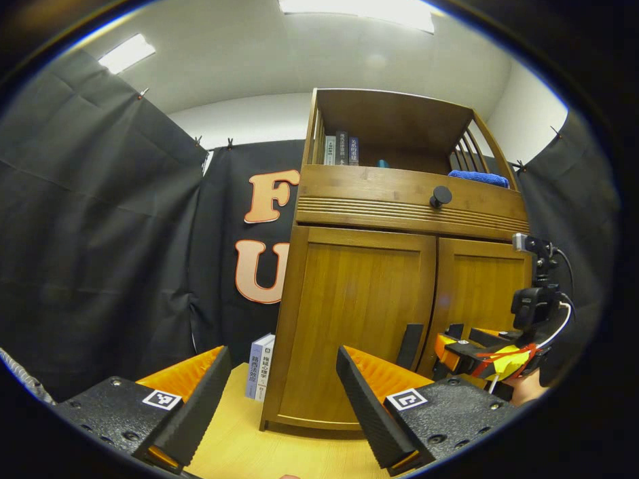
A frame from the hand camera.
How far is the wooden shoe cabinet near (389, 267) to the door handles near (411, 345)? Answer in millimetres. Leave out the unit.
173

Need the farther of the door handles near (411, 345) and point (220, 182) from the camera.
point (220, 182)

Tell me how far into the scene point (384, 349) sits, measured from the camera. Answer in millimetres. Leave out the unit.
356

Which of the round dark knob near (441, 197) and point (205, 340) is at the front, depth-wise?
round dark knob near (441, 197)

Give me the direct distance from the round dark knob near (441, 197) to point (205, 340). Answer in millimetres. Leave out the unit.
1285

